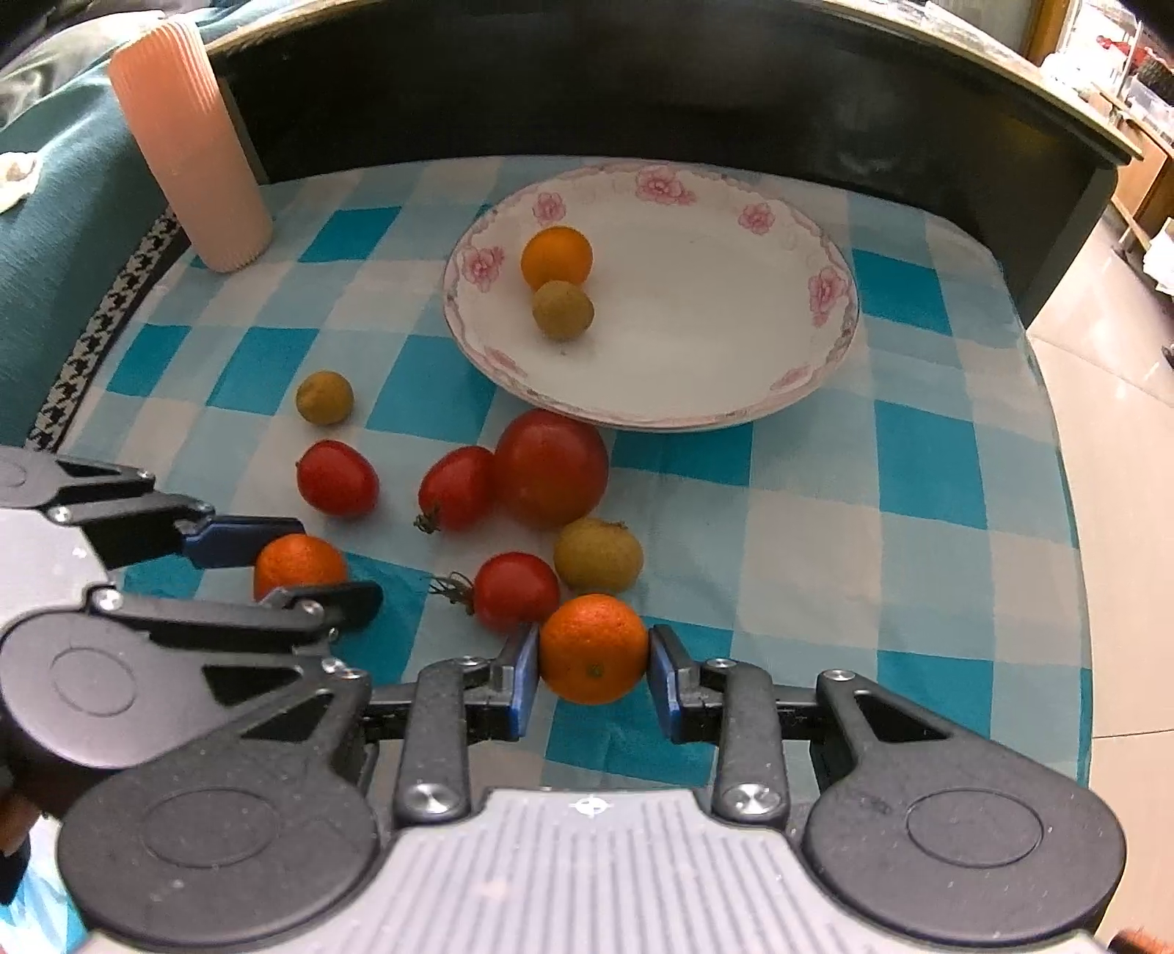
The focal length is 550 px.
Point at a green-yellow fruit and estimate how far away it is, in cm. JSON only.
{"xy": [596, 555], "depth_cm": 17.9}
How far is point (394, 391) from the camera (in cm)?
23.8
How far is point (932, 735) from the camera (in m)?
0.066
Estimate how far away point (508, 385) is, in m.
0.188
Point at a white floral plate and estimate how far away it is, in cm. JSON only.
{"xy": [723, 296], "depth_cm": 24.3}
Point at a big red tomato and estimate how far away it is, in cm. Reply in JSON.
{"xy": [548, 459], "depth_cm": 18.2}
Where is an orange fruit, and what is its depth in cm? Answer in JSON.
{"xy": [593, 647], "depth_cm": 13.0}
